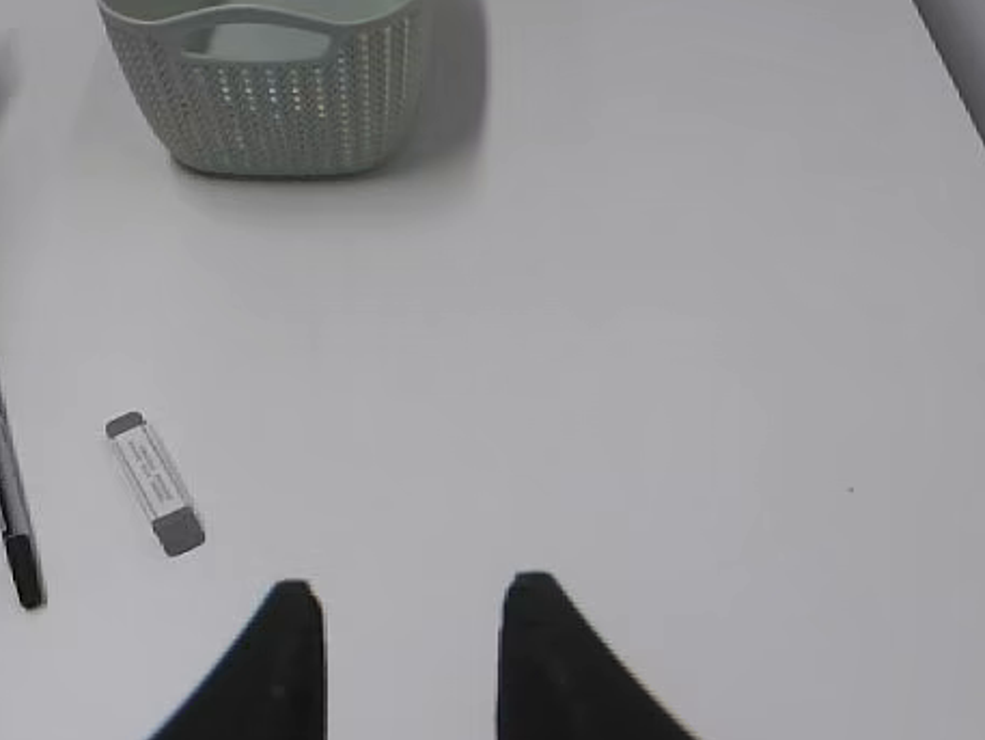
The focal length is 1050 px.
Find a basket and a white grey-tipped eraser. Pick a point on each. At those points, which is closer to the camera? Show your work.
Basket: at (272, 67), depth ≈ 45.9 cm
White grey-tipped eraser: at (143, 456), depth ≈ 40.3 cm
Comparison: 40.3 < 45.9
Closer to the camera: white grey-tipped eraser
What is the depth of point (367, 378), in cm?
43.5
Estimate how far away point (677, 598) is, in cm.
37.0
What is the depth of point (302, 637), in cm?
10.2
